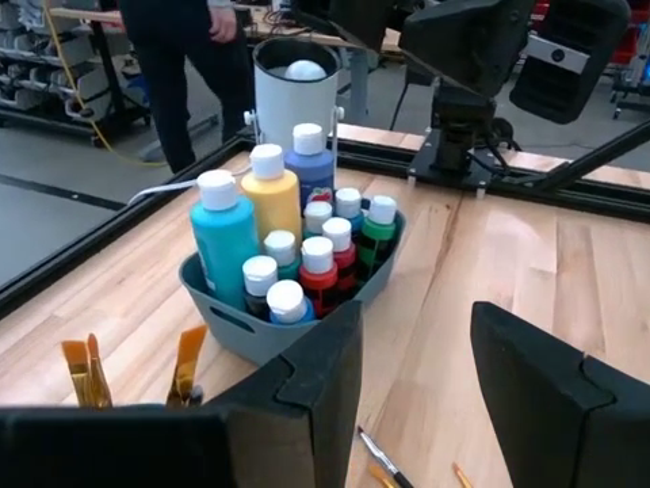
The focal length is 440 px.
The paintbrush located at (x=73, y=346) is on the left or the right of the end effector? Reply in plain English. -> Relative to my fingers, the paintbrush located at (x=73, y=346) is on my left.
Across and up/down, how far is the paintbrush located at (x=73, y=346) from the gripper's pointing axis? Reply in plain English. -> The sideways and vertical offset from the gripper's axis to the paintbrush located at (x=73, y=346) is 15.1 centimeters left and 5.5 centimeters down.
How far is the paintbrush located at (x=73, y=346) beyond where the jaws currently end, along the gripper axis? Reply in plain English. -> In the gripper's forward direction, the gap from the tips to the paintbrush located at (x=73, y=346) measures 7.5 centimeters.
